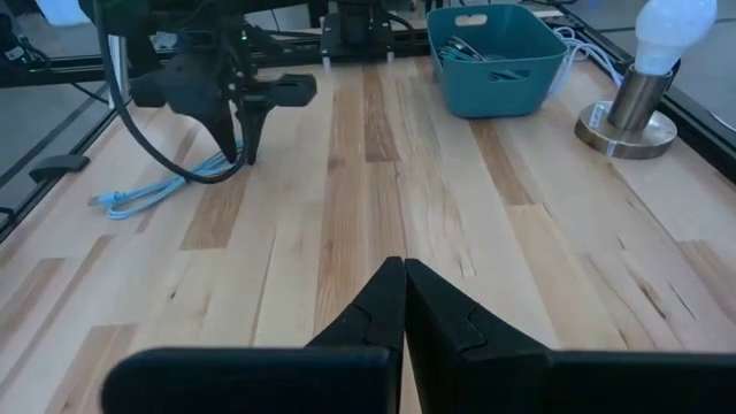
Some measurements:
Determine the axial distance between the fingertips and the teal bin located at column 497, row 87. Around 0.364 m.
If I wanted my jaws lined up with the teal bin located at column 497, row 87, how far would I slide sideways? 0.139 m to the right.
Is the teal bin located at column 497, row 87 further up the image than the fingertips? Yes.
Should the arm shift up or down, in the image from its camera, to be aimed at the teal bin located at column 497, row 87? Up.
